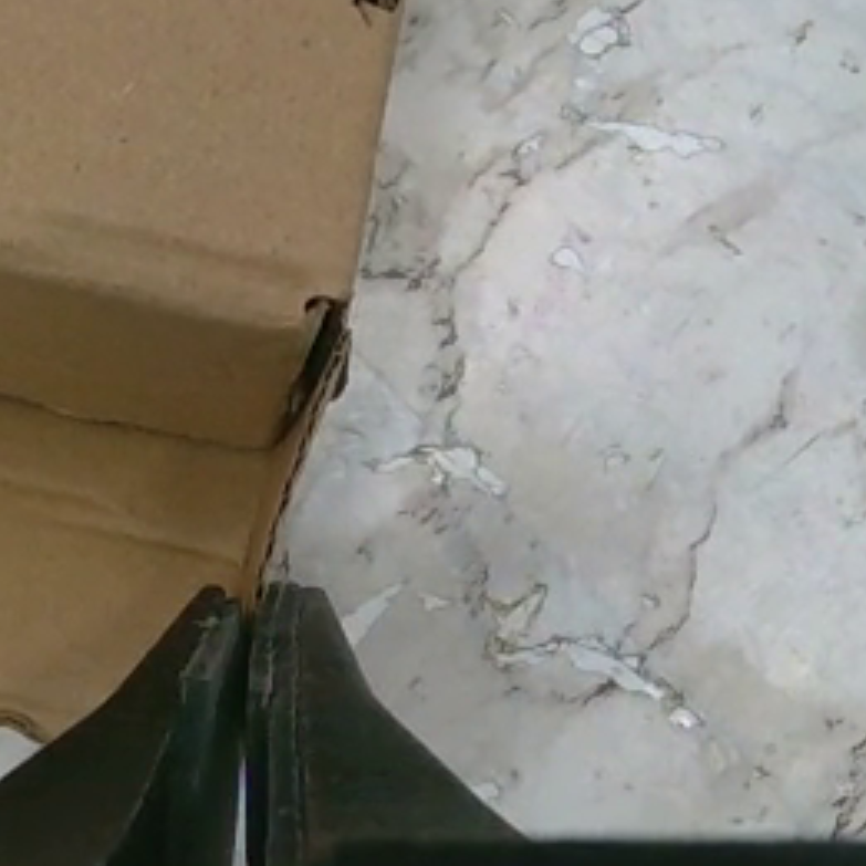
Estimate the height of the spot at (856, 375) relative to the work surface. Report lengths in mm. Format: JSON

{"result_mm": 0}

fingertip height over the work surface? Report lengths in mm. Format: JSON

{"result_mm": 22}

